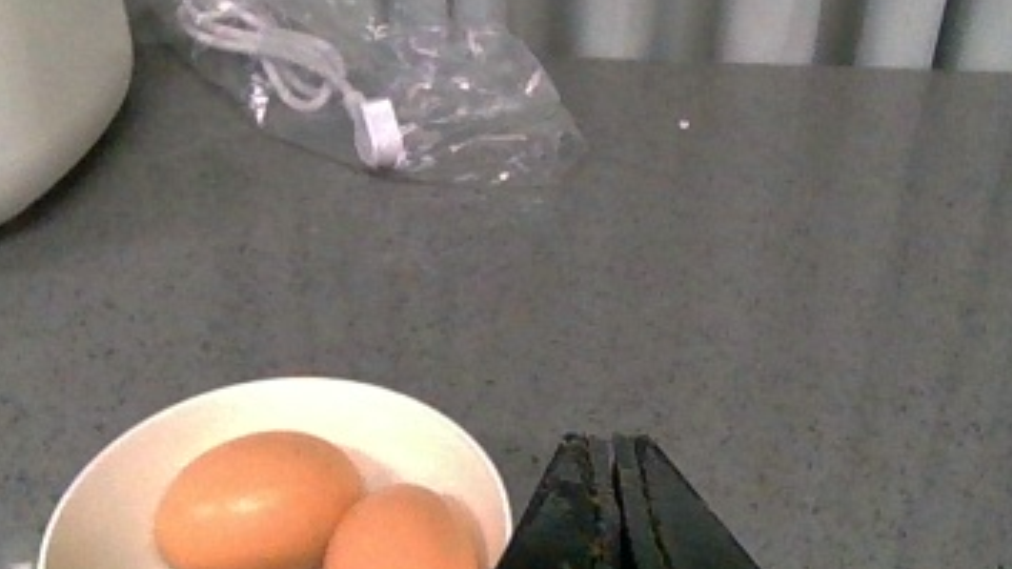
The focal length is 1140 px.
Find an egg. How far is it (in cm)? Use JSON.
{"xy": [247, 516], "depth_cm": 30.9}
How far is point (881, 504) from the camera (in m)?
0.368
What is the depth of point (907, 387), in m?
0.421
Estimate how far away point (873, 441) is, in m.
0.394
